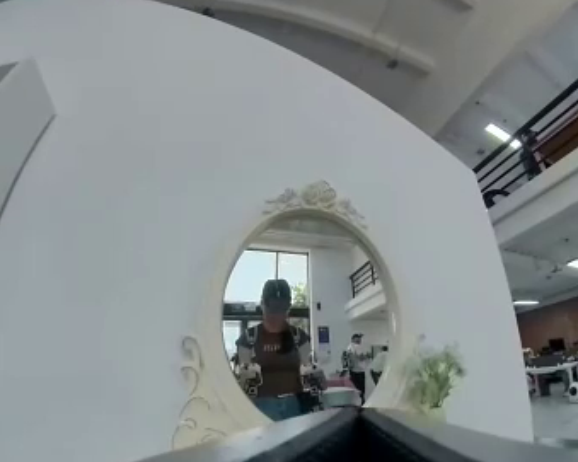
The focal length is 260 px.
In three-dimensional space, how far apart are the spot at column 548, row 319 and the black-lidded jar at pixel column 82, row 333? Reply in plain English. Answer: This image doesn't seem to have a black-lidded jar in it.
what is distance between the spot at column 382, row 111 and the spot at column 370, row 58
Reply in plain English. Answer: The vector from the spot at column 382, row 111 to the spot at column 370, row 58 has a length of 4.07 metres.
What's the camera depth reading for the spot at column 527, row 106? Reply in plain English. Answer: The distance between the camera and the spot at column 527, row 106 comes out to 3.53 metres.
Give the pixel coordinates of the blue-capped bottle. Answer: There isn't a blue-capped bottle in this view.
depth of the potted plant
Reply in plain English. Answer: Seen from the camera, the potted plant lies at a depth of 0.47 metres.
